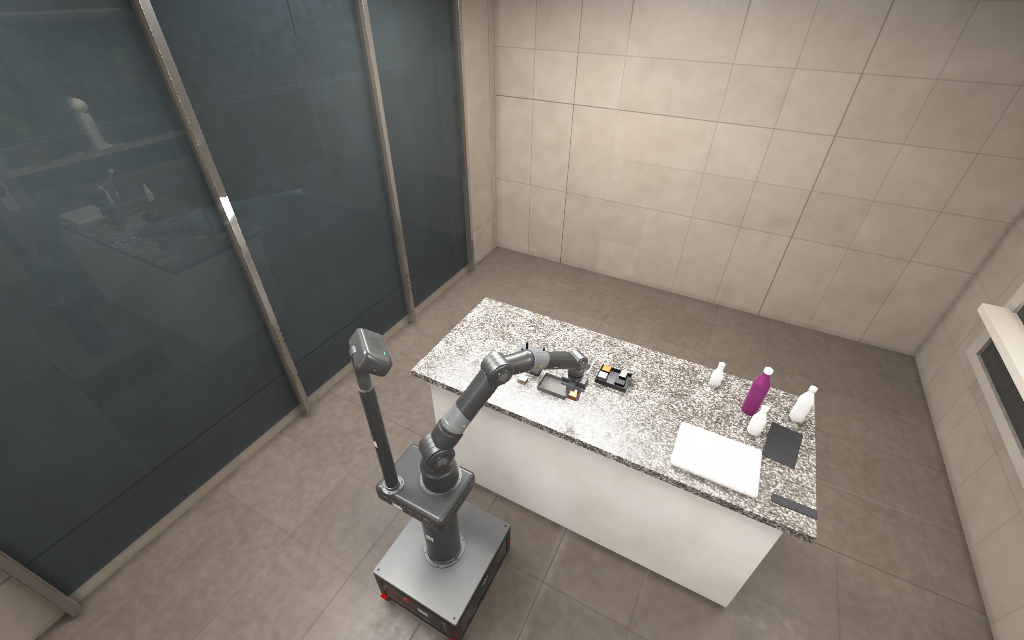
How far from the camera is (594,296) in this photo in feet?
14.37

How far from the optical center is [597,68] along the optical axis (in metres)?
3.67

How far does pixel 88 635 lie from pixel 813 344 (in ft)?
16.65

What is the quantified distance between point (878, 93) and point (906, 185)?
0.68m

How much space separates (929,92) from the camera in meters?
2.84

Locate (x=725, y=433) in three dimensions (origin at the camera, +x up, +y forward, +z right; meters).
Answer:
(-0.512, 2.006, 0.962)

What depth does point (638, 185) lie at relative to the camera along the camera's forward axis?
4.03 m

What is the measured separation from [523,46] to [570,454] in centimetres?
347.3

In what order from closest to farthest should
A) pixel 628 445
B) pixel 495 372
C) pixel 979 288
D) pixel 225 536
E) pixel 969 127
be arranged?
pixel 495 372
pixel 628 445
pixel 225 536
pixel 969 127
pixel 979 288

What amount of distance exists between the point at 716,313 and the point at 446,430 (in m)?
3.34

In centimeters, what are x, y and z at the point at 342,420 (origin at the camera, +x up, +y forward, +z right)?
(-70.8, 313.3, -119.4)

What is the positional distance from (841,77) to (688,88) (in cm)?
97.6

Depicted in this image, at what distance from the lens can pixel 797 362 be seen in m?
3.65

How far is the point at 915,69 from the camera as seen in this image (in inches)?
110.74

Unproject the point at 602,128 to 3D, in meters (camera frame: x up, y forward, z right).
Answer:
(1.682, 3.909, 0.795)

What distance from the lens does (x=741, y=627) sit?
2.15 m

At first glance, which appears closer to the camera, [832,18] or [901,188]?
[832,18]

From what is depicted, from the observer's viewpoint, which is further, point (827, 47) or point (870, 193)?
point (870, 193)

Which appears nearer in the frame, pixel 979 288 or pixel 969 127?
pixel 969 127

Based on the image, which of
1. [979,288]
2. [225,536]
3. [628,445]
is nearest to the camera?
[628,445]

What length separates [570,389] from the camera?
1.94 meters

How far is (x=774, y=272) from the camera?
387.9 cm

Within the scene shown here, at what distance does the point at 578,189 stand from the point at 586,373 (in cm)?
256.3
